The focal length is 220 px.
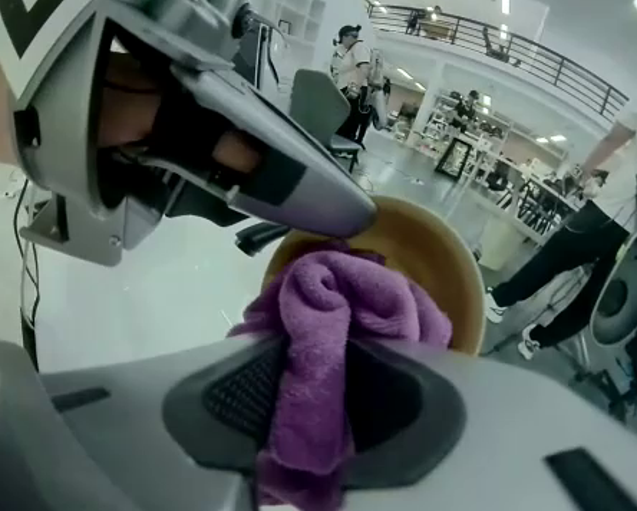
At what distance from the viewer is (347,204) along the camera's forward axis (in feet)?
0.290

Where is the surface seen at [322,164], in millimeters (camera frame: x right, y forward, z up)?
(1, 72, 32)

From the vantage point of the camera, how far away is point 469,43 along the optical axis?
2.625 meters

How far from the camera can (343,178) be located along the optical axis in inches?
3.25

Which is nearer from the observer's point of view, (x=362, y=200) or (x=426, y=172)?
(x=362, y=200)

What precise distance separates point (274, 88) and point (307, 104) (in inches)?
10.14

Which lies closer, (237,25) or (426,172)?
(237,25)

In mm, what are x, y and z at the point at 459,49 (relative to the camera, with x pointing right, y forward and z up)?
(2860, 2629, 3918)

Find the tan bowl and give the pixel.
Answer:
(442, 249)

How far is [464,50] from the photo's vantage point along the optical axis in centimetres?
260.4

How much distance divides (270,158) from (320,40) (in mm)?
3074

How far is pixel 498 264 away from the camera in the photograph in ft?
4.296

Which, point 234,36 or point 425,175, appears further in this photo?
point 425,175

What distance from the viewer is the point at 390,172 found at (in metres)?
2.280

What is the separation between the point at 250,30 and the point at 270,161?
117.8 centimetres

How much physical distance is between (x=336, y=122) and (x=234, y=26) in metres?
1.128

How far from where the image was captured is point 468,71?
2839 millimetres

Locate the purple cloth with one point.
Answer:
(337, 325)

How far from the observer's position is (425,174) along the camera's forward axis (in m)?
2.695
